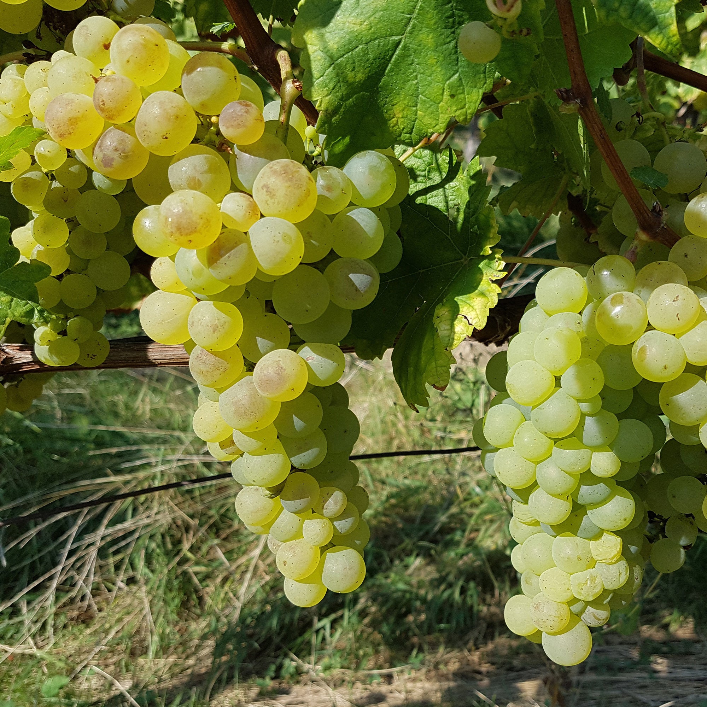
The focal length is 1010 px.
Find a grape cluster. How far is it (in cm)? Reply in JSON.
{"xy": [248, 281], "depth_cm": 27.9}
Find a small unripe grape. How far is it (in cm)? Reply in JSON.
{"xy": [478, 42], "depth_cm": 26.7}
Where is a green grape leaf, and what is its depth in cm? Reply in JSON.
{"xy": [433, 276], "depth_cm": 34.1}
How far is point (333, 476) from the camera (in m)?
0.310
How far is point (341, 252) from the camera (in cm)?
28.2
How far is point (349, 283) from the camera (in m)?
0.279
